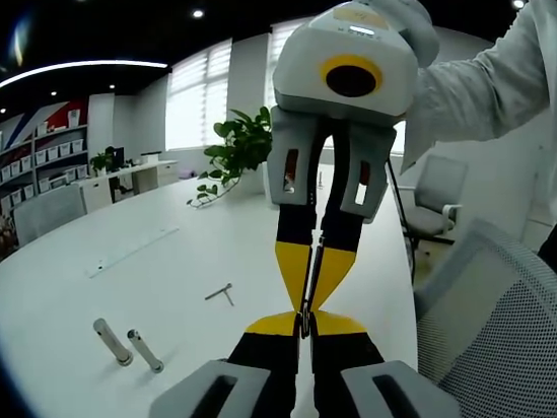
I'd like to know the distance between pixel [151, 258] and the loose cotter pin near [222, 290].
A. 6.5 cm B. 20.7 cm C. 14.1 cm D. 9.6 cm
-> B
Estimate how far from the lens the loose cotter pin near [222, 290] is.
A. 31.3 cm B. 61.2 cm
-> A
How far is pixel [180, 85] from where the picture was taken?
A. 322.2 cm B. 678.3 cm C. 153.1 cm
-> A
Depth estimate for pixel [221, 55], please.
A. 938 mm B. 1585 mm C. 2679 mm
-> C
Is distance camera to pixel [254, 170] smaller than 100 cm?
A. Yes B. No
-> A
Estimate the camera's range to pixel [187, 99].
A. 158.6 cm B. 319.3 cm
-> B
